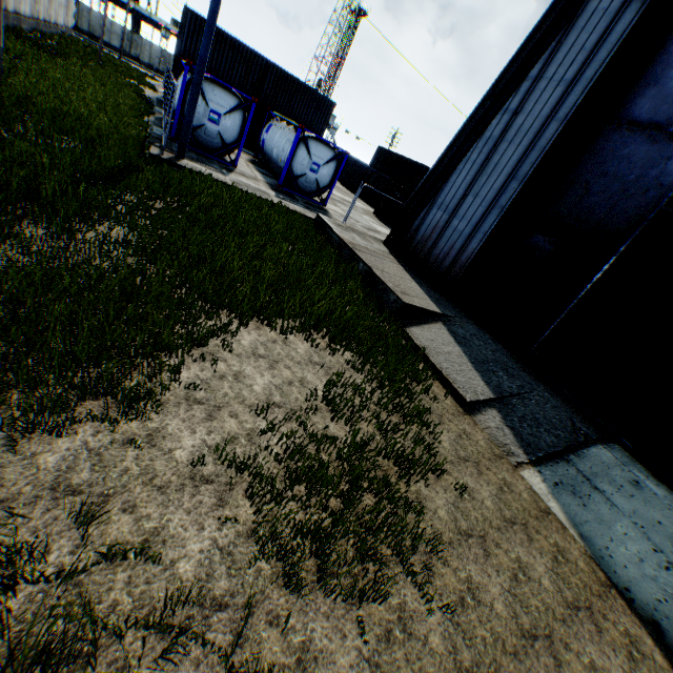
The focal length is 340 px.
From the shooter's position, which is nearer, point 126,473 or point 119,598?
point 119,598

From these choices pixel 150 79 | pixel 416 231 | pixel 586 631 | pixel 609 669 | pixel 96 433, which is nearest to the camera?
pixel 96 433

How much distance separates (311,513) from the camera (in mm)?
3225

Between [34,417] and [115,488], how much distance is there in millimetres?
988

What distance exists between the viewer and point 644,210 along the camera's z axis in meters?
8.02

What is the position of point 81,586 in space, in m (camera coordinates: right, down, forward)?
(-1.67, 1.64, 2.21)

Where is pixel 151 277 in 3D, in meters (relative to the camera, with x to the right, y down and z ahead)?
(-2.77, -0.89, 5.06)

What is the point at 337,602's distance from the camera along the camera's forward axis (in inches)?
111

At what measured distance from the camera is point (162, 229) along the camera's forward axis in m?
7.18

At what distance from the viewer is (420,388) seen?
6.66 meters

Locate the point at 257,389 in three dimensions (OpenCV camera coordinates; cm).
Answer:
(-106, 71, 450)

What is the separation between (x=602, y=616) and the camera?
4.00 metres

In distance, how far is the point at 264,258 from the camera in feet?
25.0

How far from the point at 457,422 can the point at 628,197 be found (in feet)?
24.2

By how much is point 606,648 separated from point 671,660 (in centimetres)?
109

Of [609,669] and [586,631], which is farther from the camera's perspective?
[586,631]

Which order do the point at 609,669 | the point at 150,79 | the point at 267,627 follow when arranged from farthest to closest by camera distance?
1. the point at 150,79
2. the point at 609,669
3. the point at 267,627

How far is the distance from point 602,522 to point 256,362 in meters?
5.94

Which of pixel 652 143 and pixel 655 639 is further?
pixel 652 143

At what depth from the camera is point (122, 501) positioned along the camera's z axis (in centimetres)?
272

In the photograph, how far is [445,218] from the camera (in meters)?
12.4

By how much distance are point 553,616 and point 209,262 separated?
7228mm

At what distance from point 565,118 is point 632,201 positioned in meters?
3.14
